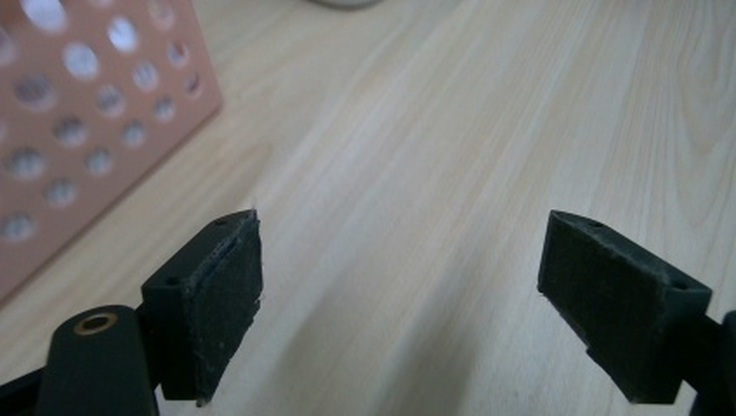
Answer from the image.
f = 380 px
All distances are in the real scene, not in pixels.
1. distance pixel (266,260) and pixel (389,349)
5.4 cm.
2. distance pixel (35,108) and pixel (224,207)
6.3 cm.
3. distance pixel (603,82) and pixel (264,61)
17.5 cm.
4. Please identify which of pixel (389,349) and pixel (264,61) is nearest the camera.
Pixel (389,349).
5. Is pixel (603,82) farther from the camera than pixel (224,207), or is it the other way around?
Pixel (603,82).
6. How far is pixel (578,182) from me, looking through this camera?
16.1 cm.
